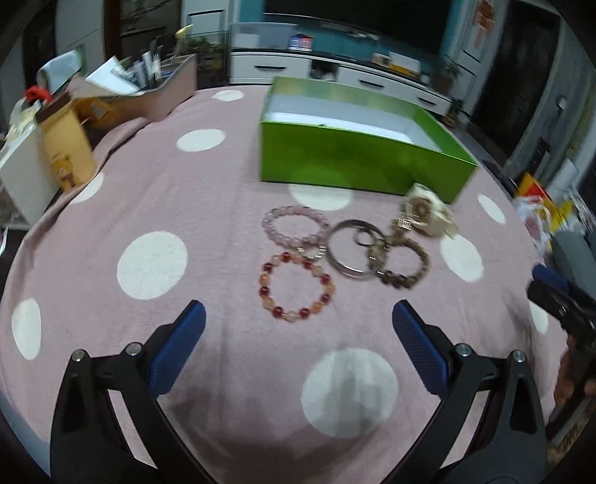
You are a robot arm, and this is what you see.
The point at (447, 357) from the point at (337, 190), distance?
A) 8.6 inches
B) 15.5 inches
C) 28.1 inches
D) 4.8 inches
A
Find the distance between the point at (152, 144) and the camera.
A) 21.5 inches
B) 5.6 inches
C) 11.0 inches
C
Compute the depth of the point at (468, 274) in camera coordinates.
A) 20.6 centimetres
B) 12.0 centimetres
A
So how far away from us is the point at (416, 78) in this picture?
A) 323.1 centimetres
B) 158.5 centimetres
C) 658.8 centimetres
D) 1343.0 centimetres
B
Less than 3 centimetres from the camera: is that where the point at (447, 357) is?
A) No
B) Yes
A
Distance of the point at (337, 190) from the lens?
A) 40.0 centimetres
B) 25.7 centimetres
B
